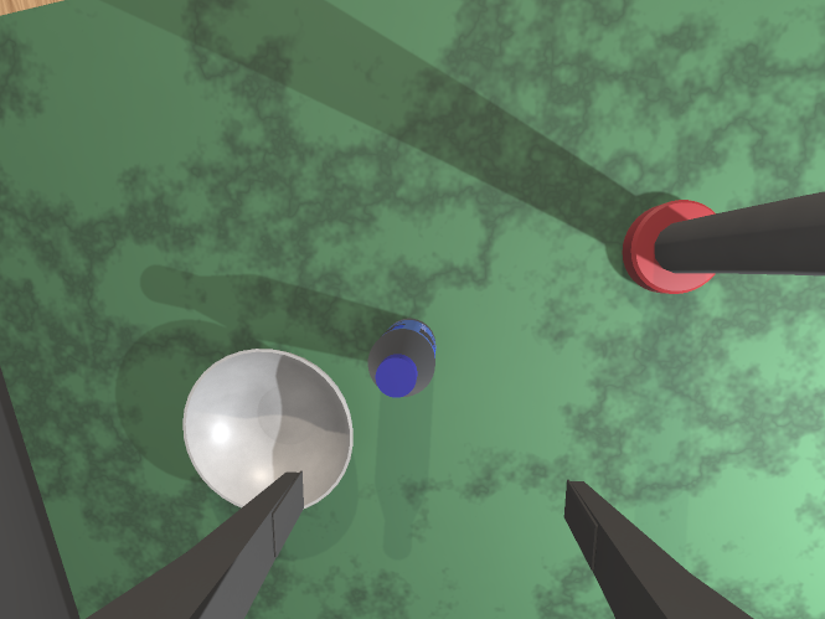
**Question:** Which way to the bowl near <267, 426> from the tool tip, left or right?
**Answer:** Left

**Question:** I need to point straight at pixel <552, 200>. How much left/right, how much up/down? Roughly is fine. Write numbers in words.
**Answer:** Twelve centimetres right, then fifteen centimetres up

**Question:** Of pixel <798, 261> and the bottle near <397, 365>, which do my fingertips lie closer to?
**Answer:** The bottle near <397, 365>

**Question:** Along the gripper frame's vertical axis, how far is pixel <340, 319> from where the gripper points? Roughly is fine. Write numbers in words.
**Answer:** Three centimetres up

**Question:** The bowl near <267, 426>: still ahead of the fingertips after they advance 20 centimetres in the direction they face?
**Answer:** Yes

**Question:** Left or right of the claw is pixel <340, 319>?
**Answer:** Left

